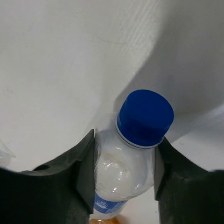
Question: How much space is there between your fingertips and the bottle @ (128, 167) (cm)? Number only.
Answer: 4

